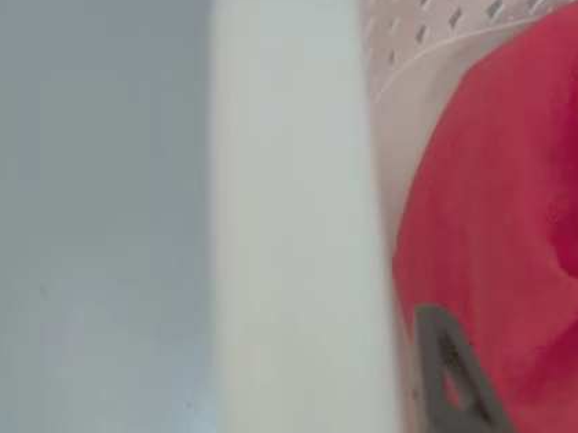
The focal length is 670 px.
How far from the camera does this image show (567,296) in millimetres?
147

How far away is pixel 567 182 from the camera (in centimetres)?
15.4

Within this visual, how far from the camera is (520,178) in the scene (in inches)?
6.00

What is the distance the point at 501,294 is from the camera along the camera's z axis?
0.497 feet
